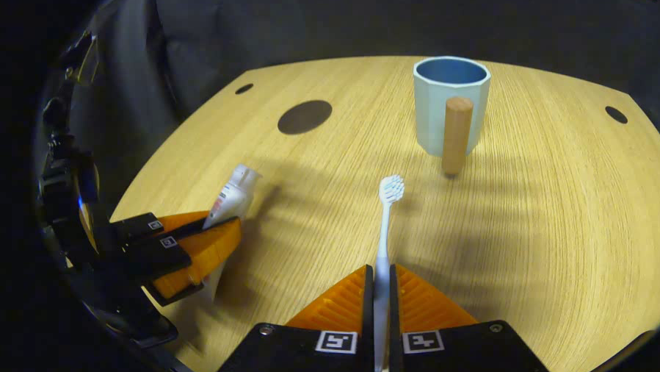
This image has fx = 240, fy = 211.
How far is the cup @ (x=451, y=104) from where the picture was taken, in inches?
6.6 inches

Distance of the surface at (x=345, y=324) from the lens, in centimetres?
8.8 centimetres

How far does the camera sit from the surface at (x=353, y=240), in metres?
0.224 metres

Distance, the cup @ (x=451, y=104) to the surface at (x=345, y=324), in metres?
0.195 metres

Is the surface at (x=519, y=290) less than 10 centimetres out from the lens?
No

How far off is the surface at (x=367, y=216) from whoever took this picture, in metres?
0.236 metres

